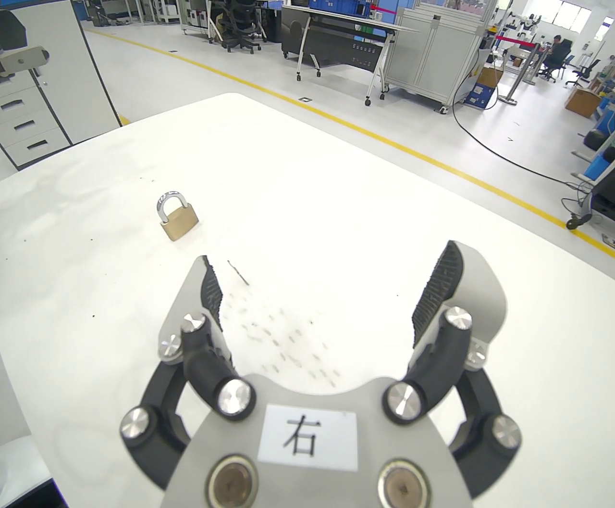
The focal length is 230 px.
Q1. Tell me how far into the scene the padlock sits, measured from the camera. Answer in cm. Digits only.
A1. 30.1

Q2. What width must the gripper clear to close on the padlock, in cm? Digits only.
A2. 4.5

